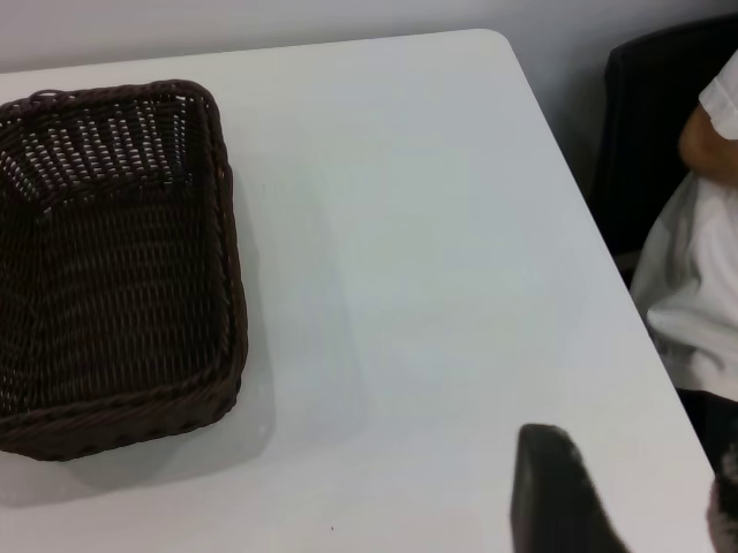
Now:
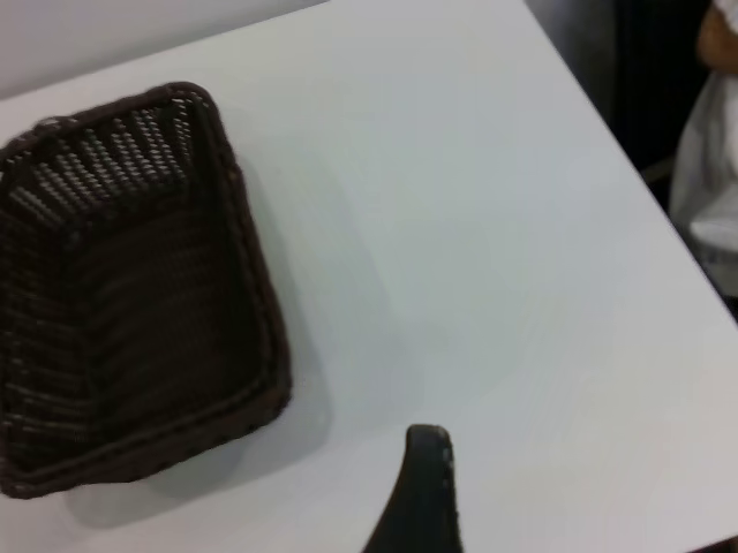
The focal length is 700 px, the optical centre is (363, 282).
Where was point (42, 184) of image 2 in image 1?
[25, 154]
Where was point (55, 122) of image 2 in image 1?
[53, 95]
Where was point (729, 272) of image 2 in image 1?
[678, 364]
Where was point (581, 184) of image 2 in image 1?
[553, 248]
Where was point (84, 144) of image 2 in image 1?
[78, 122]
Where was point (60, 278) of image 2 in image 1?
[24, 247]
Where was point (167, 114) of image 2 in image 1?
[167, 109]
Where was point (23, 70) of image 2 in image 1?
[30, 48]
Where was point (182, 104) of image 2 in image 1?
[184, 102]
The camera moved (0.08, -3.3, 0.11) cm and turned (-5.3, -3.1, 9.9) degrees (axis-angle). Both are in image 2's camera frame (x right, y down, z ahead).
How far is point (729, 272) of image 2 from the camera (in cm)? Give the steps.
In image 1: (678, 364)
Lens distortion: small
With the camera's turn undone = (678, 364) rotated by (5.3, 3.1, -9.9) degrees = (728, 241)
Disparity in y = 241 - 272 = -31 px
Pixels from centre = 241 - 282 = -41 px
Depth = (focal length × move down - pixels from centre × move ahead) / disparity = (700 × (-3.3) - (-41) × 0.11) / (-31) = (-2310 - (-4.51)) / (-31) = -2305.49 / (-31) = 74.4 cm
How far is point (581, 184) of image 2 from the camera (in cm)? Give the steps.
In image 1: (553, 248)
Lens distortion: small
With the camera's turn undone = (553, 248) rotated by (5.3, 3.1, -9.9) degrees = (582, 145)
Disparity in y = 145 - 184 = -39 px
Pixels from centre = 145 - 282 = -137 px
Depth = (focal length × move down - pixels from centre × move ahead) / disparity = (700 × (-3.3) - (-137) × 0.11) / (-39) = (-2310 - (-15.07)) / (-39) = -2294.93 / (-39) = 58.8 cm
